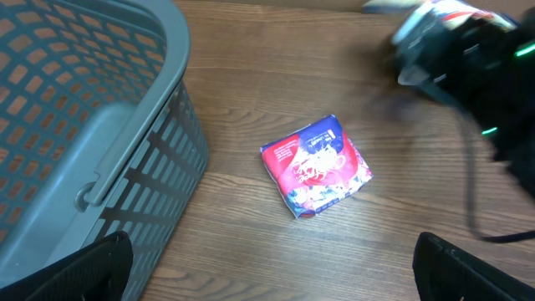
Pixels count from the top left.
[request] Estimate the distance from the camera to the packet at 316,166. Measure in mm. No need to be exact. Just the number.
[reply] 399
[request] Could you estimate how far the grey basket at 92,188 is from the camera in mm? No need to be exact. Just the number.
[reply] 180
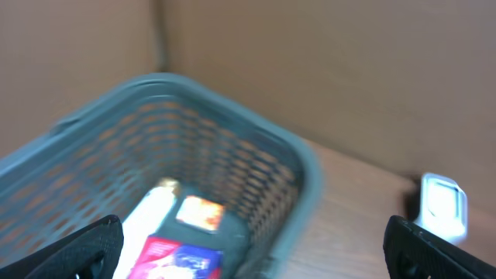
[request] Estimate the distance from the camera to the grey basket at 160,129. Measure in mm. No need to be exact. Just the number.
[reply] 407
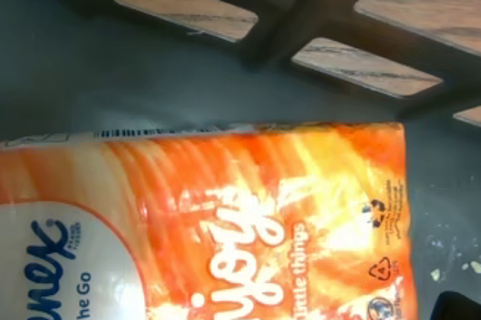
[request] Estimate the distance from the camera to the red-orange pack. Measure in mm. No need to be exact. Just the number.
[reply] 77
